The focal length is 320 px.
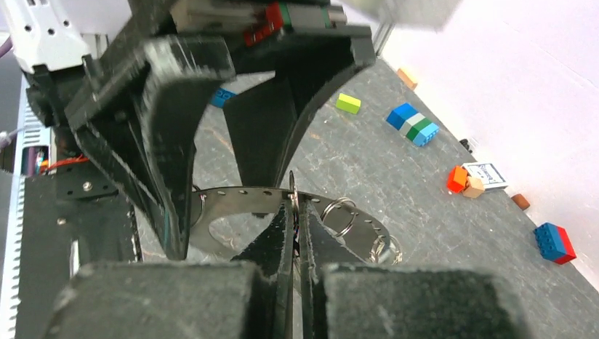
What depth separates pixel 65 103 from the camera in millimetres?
353

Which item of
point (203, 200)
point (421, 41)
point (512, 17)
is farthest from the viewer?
point (421, 41)

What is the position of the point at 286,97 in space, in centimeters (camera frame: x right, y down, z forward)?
(-0.6, -3.6, 16.0)

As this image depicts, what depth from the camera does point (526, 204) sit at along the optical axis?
657 millimetres

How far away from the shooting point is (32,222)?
377mm

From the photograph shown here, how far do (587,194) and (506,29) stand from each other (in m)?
0.363

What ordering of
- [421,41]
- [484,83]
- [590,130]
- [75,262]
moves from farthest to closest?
[421,41] > [484,83] > [590,130] > [75,262]

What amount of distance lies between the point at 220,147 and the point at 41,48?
0.266 meters

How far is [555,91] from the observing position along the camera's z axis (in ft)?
1.953

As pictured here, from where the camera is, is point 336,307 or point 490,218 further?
point 490,218

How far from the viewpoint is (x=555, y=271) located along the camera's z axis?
0.563 metres

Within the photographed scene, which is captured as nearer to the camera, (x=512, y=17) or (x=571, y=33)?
(x=571, y=33)

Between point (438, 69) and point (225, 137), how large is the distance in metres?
0.586

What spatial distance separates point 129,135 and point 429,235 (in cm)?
51.5

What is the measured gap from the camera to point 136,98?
0.105 metres

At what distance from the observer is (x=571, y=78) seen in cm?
57.2

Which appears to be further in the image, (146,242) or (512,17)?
(512,17)

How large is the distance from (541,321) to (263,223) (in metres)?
0.459

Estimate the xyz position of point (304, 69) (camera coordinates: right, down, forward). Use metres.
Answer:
(0.002, -0.047, 0.149)

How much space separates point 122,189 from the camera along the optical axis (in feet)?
0.502

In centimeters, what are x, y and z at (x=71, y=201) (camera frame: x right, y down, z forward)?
(-29.5, 4.2, 40.5)

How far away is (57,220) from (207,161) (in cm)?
20.9

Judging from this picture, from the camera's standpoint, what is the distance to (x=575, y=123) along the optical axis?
575 mm
